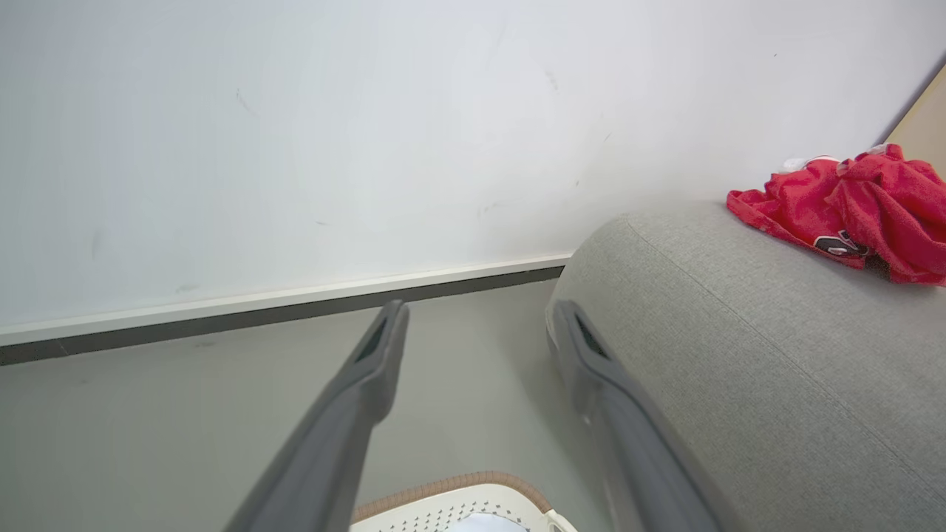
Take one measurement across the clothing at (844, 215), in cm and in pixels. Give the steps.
Physical span: about 12.2 cm
Opposite edges: (830, 258), (866, 151)
Span in the image = sqrt((866 - 830)^2 + (258 - 151)^2) = 113 px
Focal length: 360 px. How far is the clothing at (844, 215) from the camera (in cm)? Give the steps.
Depth = focal length * physical span / span in the image = 360 * 12.2 / 113 = 38.9 cm
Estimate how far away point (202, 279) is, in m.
0.54
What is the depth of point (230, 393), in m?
0.54
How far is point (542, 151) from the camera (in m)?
0.64
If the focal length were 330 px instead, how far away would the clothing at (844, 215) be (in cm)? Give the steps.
Depth = focal length * physical span / span in the image = 330 * 12.2 / 113 = 35.6 cm
